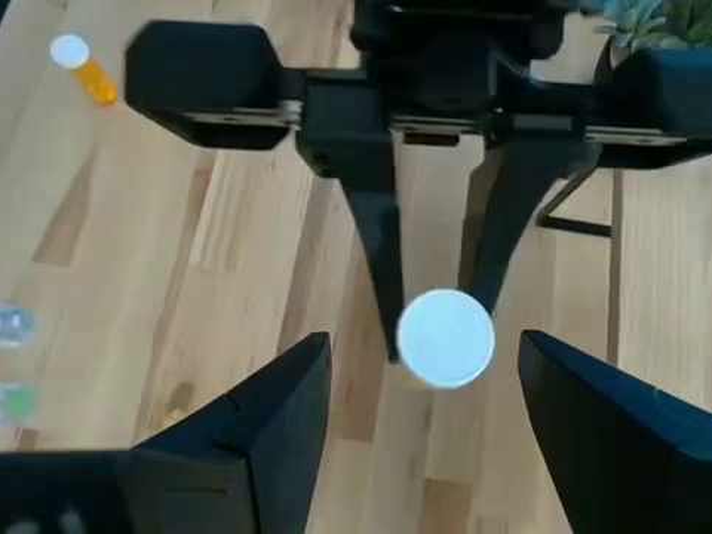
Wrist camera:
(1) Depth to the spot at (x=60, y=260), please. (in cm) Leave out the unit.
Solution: 41.2
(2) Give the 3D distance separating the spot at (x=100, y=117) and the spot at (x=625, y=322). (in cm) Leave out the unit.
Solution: 45.3
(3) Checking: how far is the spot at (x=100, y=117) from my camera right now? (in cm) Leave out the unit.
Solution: 44.4
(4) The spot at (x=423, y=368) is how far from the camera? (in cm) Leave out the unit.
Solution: 12.5
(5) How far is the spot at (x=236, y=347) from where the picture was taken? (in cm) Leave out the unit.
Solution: 39.5
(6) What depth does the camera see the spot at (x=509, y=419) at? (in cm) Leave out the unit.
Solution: 38.1
